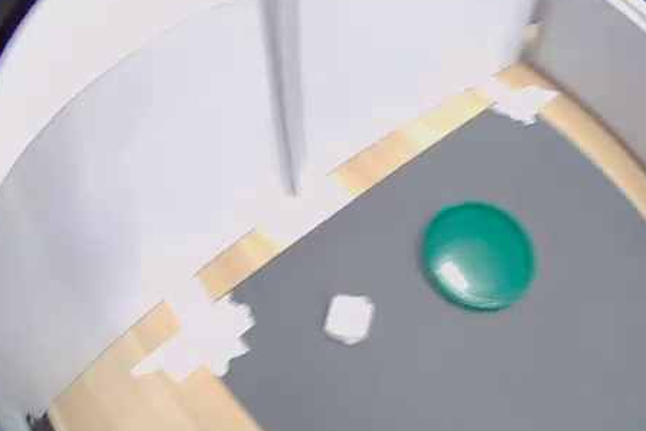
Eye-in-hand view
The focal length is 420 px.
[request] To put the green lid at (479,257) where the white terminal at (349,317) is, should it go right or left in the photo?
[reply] left
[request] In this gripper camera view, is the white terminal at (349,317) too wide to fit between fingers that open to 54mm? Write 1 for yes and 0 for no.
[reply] 0
